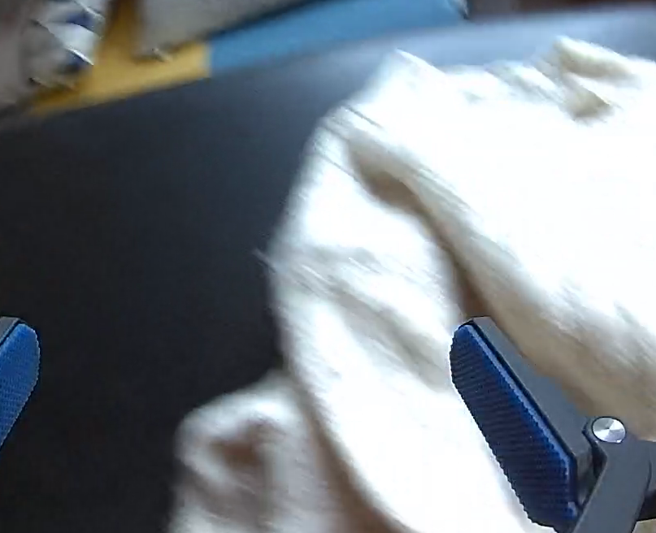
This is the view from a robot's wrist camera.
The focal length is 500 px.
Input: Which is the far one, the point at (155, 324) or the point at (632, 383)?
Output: The point at (155, 324)
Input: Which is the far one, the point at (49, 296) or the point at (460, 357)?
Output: The point at (49, 296)
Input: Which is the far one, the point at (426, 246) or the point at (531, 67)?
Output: The point at (531, 67)
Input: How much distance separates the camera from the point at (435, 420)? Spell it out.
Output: Seven inches
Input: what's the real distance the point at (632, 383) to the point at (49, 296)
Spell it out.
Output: Thirteen inches
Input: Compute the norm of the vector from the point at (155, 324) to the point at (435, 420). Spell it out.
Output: Seven inches
